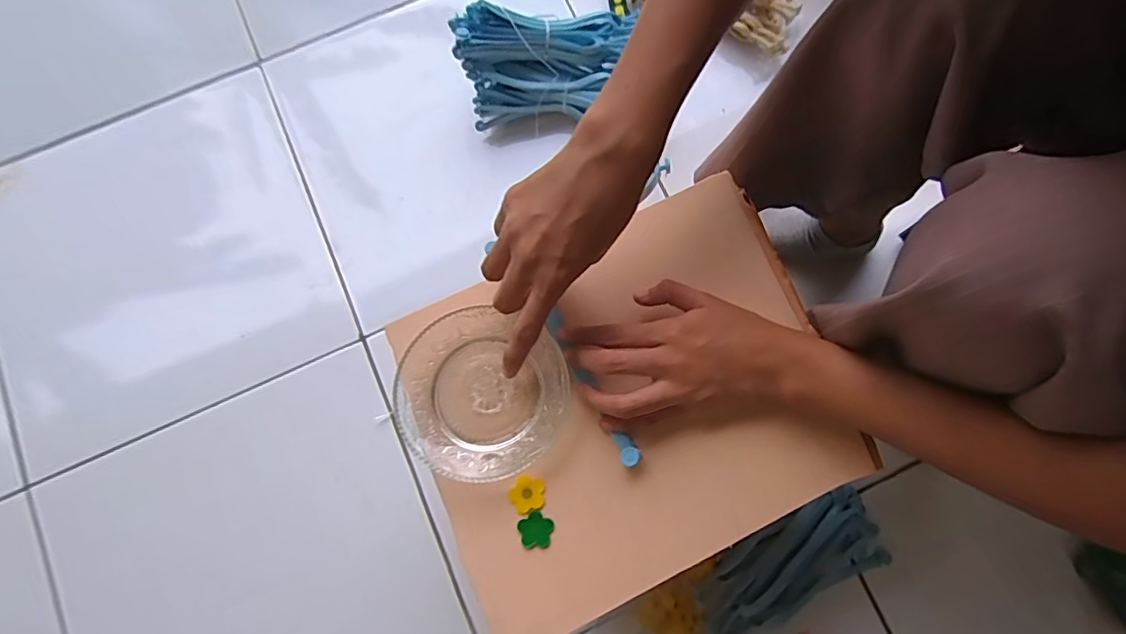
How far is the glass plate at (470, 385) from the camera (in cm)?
37.6
